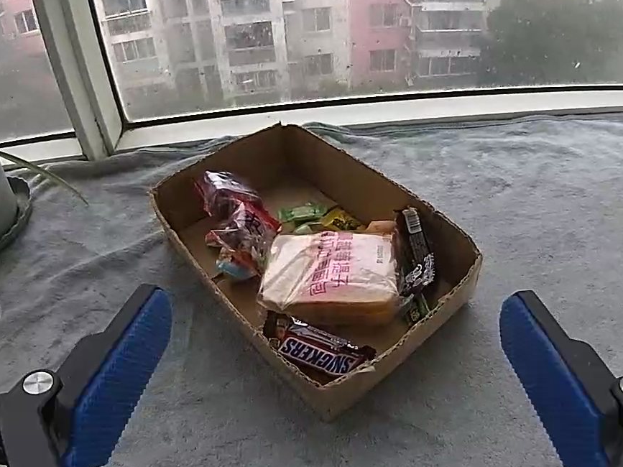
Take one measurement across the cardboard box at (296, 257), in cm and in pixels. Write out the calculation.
Real size: about 17.6 cm
Edge pixels: (234, 316), (384, 176)
Size in the image = sqrt((384 - 234)^2 + (316 - 176)^2) = 205 px
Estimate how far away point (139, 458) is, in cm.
24.4
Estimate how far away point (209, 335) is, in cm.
33.2
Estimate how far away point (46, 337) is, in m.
0.319
